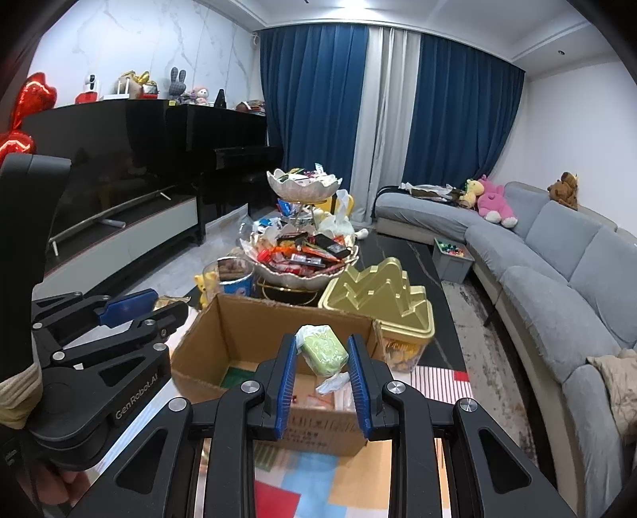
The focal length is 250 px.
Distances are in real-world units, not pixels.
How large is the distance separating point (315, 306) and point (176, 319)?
0.45m

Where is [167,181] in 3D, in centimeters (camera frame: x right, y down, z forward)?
(-119.6, -71.8, 152.0)

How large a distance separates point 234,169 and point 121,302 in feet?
6.87

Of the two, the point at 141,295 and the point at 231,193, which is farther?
the point at 231,193

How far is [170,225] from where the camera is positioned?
4.479ft

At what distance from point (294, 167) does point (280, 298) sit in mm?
2270

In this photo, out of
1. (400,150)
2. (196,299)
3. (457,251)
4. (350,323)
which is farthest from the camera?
(400,150)

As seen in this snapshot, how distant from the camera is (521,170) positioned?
188.9cm

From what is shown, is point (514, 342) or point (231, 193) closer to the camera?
point (514, 342)

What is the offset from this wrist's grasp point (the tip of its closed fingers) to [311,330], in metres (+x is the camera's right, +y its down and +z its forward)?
(-0.007, -0.008, -0.005)

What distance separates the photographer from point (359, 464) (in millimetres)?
267

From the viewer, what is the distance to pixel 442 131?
202.3 cm

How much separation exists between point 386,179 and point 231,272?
2.38 metres

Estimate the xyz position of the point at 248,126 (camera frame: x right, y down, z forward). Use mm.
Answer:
(-768, -1538, 2134)

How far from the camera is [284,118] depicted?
2303 mm

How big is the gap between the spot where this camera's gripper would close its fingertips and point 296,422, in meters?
0.15

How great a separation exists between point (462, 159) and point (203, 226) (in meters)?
2.62

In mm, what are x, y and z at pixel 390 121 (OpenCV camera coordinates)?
(711, -1594, 2132)

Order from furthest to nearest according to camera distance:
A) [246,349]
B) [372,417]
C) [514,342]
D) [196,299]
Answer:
[514,342] > [196,299] > [246,349] > [372,417]

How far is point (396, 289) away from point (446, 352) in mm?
233

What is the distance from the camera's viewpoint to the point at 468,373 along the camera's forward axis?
884 mm

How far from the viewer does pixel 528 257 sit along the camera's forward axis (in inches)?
44.06

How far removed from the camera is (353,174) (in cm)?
243.0

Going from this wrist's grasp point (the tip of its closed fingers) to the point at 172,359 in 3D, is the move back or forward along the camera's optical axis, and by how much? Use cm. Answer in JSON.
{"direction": "forward", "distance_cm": 9.0}

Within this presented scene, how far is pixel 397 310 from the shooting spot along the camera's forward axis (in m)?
0.39

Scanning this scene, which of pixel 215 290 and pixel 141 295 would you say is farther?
pixel 215 290

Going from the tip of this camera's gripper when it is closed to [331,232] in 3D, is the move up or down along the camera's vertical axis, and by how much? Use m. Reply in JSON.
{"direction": "up", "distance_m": 0.155}
